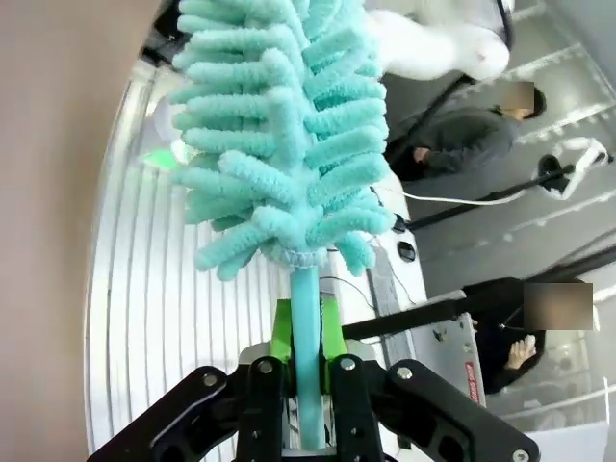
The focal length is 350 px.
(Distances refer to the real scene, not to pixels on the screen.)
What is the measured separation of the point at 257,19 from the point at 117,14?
1.712 ft

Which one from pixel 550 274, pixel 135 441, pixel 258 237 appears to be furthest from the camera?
pixel 550 274

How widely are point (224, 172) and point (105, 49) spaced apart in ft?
1.519

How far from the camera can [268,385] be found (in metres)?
0.094

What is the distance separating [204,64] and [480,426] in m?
0.133

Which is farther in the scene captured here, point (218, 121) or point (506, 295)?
point (506, 295)

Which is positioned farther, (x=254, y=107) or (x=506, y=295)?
(x=506, y=295)

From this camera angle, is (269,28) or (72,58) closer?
(269,28)

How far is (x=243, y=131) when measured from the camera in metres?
0.103

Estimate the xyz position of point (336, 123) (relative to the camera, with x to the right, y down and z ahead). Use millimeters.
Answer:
(7, -38, 102)

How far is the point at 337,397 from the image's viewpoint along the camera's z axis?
0.090m

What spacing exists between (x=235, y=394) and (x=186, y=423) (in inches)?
0.71

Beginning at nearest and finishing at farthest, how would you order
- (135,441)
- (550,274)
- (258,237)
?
(135,441) → (258,237) → (550,274)

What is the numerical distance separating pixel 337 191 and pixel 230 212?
0.116 feet

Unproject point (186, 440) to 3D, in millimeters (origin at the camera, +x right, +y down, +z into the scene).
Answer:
(-36, 55, 83)

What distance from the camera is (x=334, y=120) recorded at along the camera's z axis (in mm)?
102

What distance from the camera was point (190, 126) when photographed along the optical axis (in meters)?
0.107

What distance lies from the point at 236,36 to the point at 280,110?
0.031 m

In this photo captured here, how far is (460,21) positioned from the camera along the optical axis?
0.514 m

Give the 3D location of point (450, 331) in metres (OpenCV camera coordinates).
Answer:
(0.367, 0.229, 0.872)

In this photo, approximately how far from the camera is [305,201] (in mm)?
105

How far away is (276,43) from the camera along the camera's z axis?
91 mm

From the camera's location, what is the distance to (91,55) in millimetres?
347
